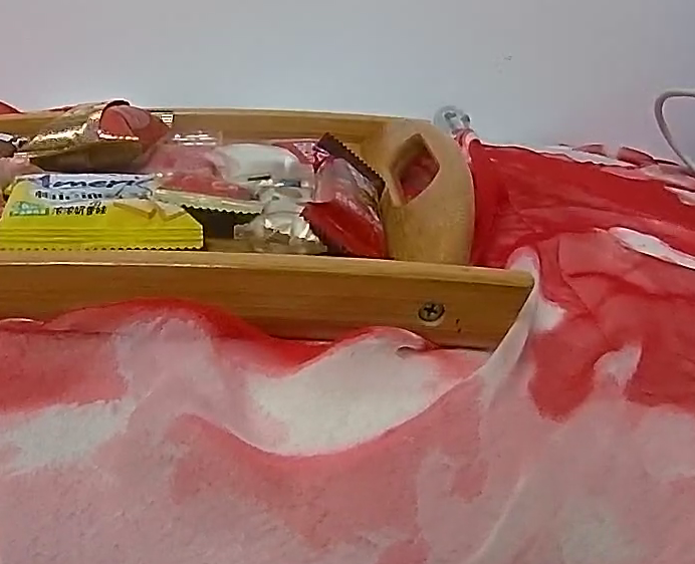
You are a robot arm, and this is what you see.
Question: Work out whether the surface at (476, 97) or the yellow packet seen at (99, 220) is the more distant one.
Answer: the surface at (476, 97)

